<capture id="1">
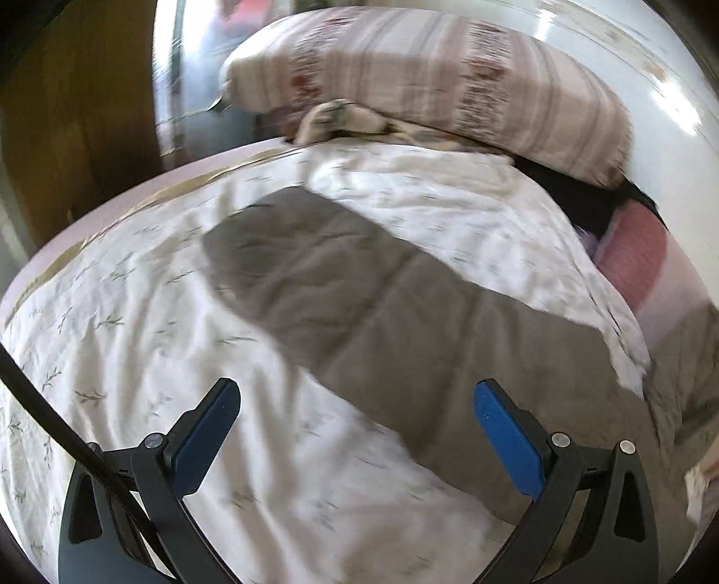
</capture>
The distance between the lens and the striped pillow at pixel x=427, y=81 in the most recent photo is 12 inches.
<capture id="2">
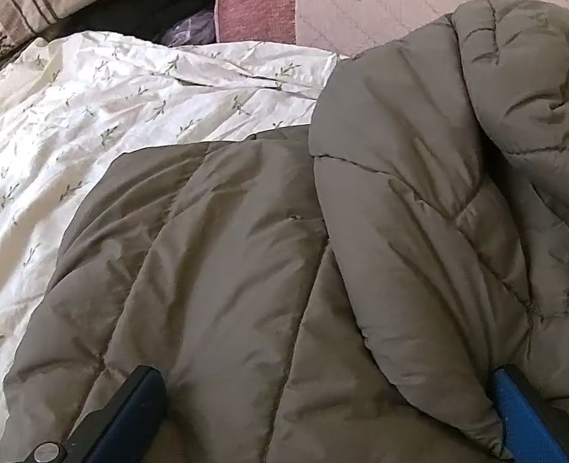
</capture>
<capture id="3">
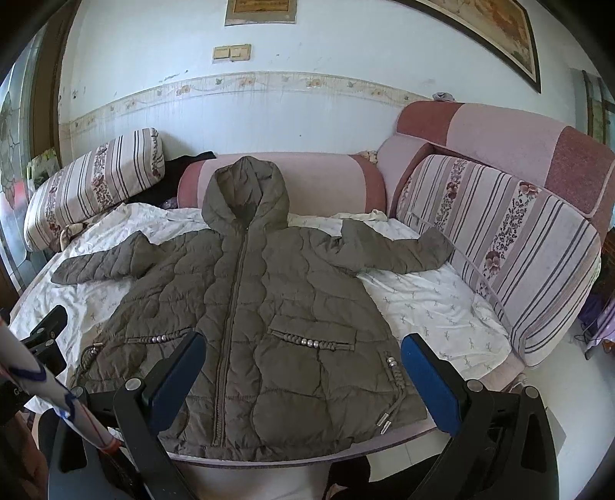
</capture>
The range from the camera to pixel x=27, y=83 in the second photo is 15 inches.
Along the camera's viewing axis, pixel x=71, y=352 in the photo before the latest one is 4 inches out.
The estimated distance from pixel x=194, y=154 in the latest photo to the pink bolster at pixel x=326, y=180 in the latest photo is 27 inches.
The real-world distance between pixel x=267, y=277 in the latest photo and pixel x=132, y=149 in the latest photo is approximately 33 inches.
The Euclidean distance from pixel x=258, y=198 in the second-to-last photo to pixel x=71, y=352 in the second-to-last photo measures 3 inches.
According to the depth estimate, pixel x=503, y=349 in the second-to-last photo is 4 inches from the camera.
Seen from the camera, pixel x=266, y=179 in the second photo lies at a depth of 6 inches.
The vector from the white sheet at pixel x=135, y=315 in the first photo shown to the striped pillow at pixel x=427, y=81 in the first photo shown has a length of 17 inches.
